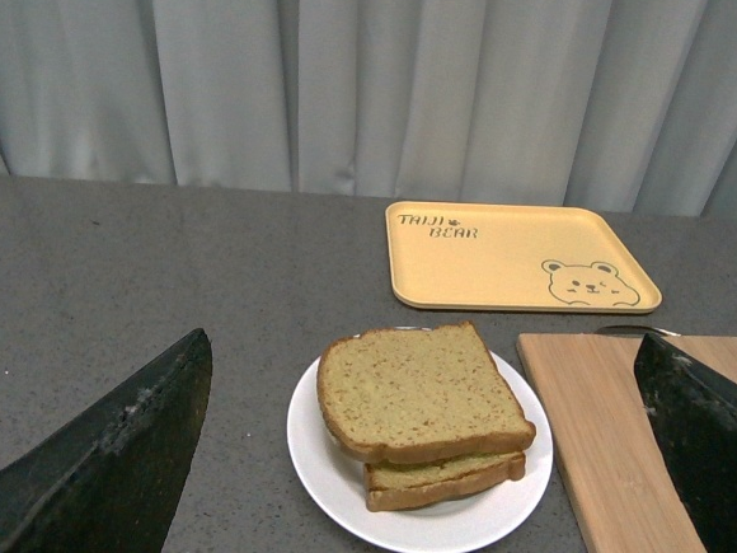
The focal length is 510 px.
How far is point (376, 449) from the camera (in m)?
0.318
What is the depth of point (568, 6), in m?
0.609
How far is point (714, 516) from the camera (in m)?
0.079
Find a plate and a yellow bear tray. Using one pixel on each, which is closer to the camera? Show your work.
Plate: at (456, 526), depth ≈ 32.2 cm
Yellow bear tray: at (459, 254), depth ≈ 64.1 cm
Compare the depths: 32.2 < 64.1
Closer to the camera: plate
